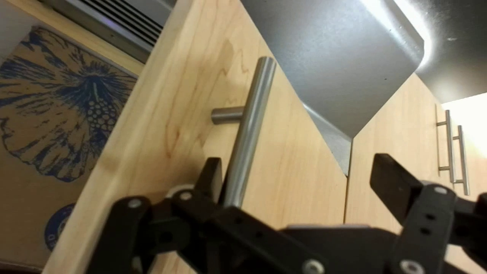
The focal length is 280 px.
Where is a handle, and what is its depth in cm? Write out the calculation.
Location: (447, 123)
Opposite edges: (446, 110), (454, 183)
Span in the image = sqrt((454 - 446)^2 + (183 - 110)^2) = 73 px
True span: about 18.9 cm
Distance from the camera = focal length * true span / span in the image = 280 * 18.9 / 73 = 72.5 cm
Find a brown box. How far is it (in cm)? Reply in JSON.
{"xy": [65, 90], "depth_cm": 25.3}
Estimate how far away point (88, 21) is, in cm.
25.9
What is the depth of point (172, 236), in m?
0.113
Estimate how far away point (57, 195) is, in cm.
23.3
